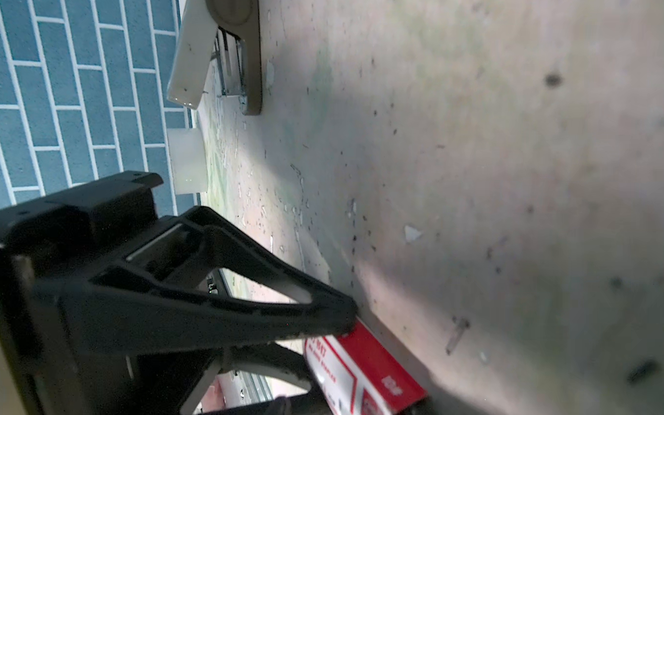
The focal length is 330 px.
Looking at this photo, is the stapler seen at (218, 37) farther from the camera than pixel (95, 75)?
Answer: No
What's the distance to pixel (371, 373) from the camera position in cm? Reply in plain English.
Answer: The z-distance from the camera to pixel (371, 373) is 9.2 centimetres.
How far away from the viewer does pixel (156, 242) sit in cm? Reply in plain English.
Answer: The distance from the camera to pixel (156, 242) is 11.9 centimetres.
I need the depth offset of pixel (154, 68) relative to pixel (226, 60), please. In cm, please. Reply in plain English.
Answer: The difference in camera distance, pixel (154, 68) minus pixel (226, 60), is 45.0 centimetres.
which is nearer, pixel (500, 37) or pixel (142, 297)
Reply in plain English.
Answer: Depth-wise, of pixel (500, 37) and pixel (142, 297), the nearer is pixel (500, 37).
